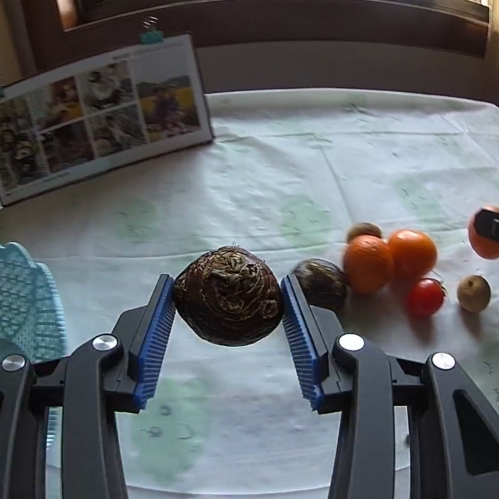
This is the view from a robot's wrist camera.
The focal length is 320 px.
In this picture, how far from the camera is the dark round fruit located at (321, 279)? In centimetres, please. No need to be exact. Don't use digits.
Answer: nineteen centimetres
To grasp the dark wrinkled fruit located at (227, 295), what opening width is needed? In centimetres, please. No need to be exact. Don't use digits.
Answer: four centimetres
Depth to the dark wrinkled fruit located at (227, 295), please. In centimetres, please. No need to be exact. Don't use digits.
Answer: ten centimetres
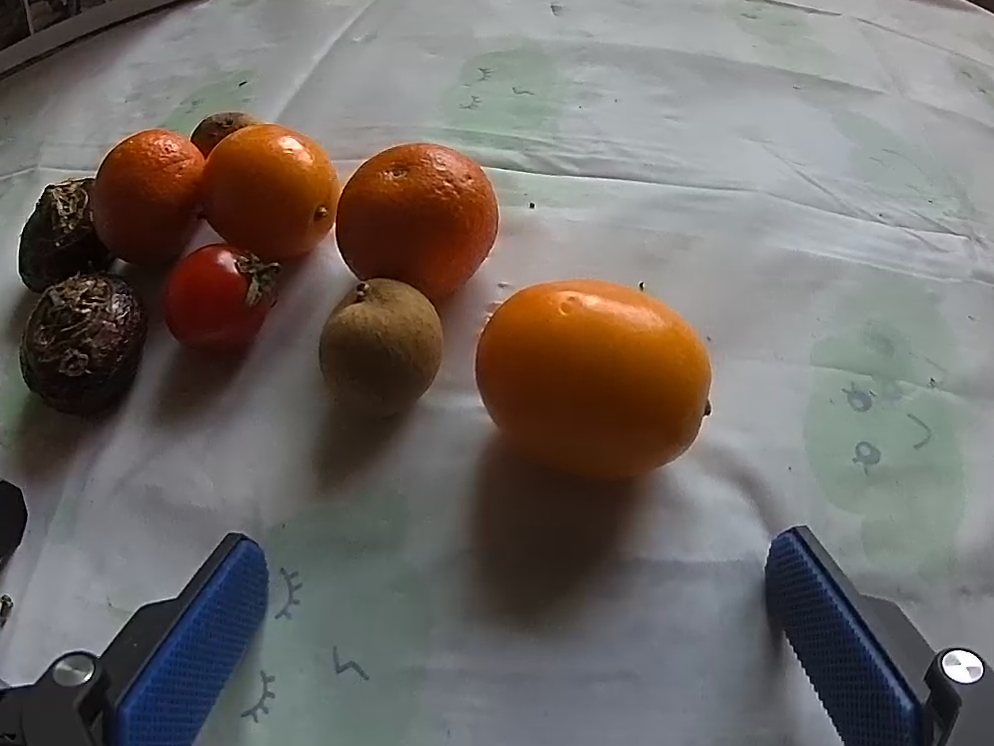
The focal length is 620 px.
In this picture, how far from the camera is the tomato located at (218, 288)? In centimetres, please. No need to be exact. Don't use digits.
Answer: thirteen centimetres
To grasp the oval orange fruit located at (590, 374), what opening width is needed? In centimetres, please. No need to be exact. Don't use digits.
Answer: four centimetres
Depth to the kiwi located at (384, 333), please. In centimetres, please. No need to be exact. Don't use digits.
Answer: twelve centimetres
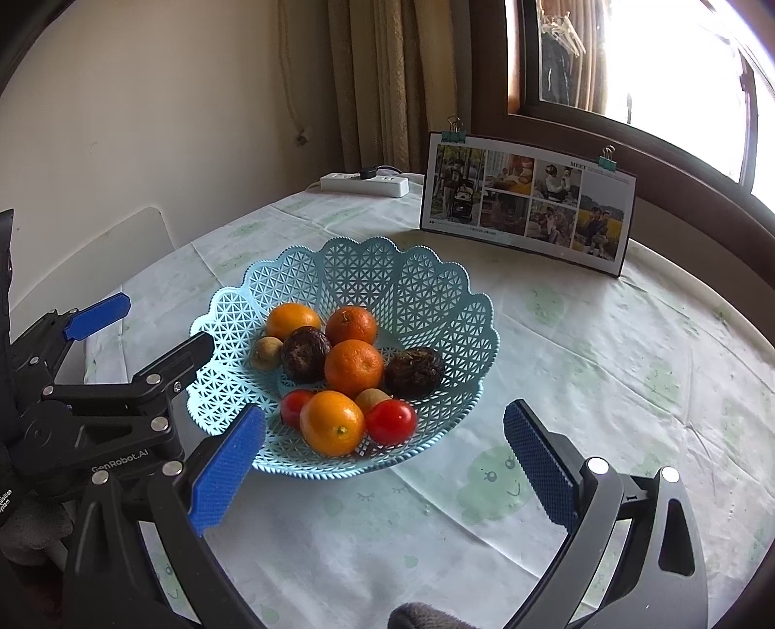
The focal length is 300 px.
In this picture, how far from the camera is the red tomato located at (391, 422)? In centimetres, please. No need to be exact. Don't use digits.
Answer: fifteen centimetres
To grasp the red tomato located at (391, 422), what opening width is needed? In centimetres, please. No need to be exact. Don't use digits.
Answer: three centimetres
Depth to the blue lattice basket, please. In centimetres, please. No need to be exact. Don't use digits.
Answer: twenty-five centimetres
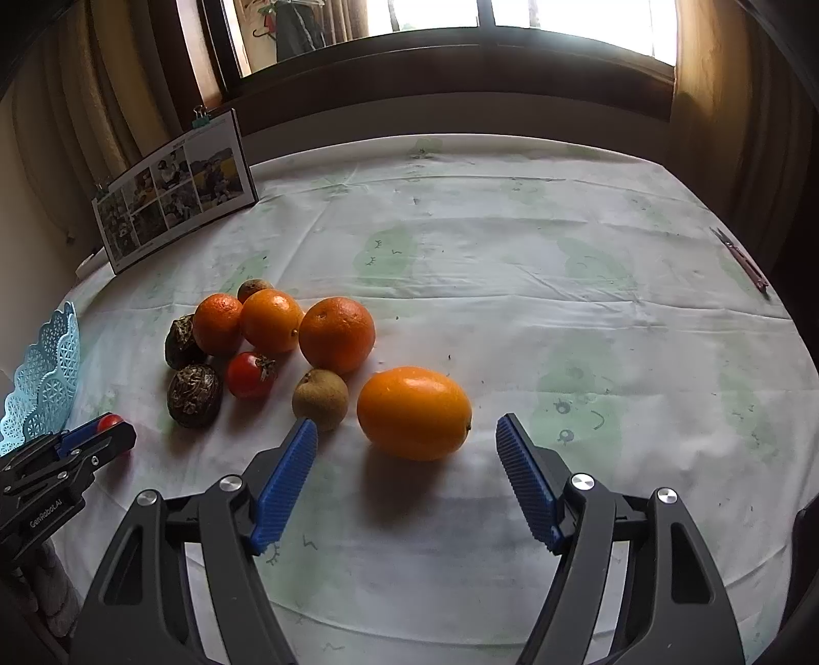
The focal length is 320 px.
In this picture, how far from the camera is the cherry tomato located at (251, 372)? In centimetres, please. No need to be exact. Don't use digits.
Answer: fifteen centimetres
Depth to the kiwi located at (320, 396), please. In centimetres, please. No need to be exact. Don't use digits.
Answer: thirteen centimetres
